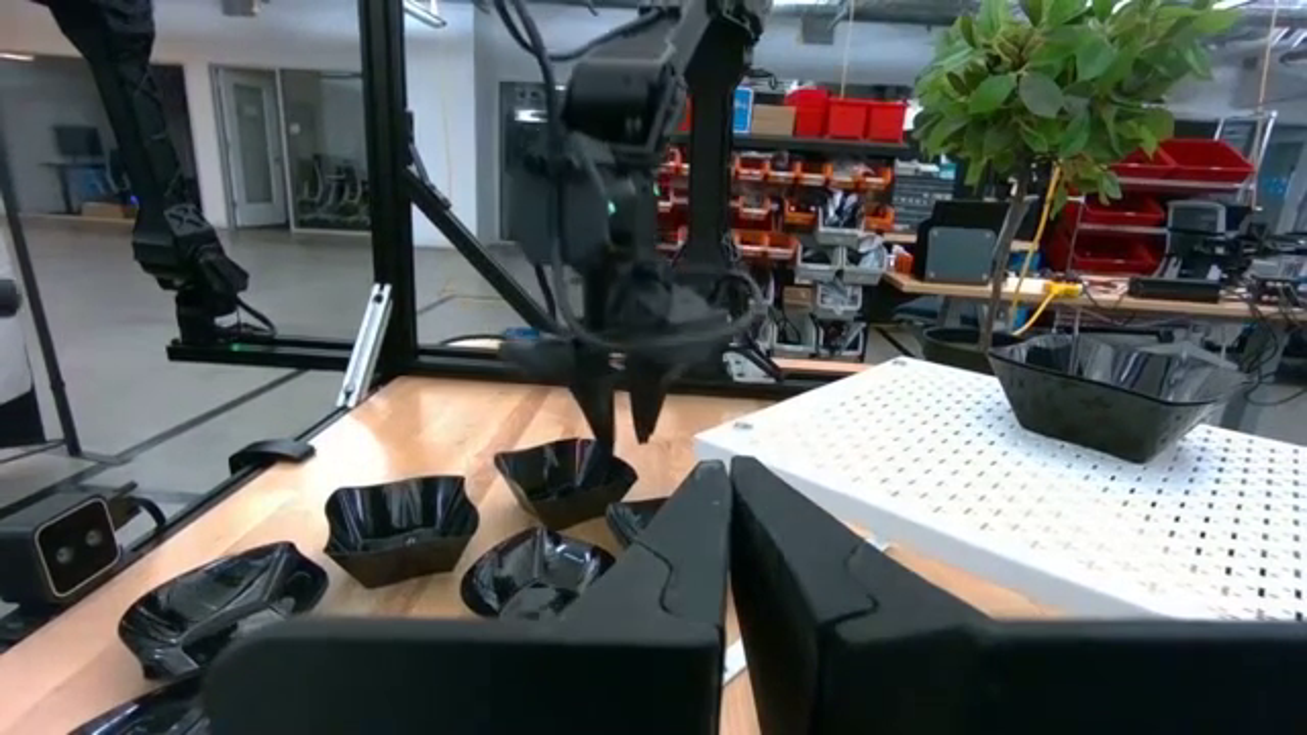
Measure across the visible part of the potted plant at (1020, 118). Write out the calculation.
Real span ≈ 20.9 cm
Endpoints: (938, 51), (1115, 196)
Span in the image = √((1115 − 938)² + (196 − 51)²) = 229 px
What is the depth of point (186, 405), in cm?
288.7
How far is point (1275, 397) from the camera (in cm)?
295.3
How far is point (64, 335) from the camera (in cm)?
343.8
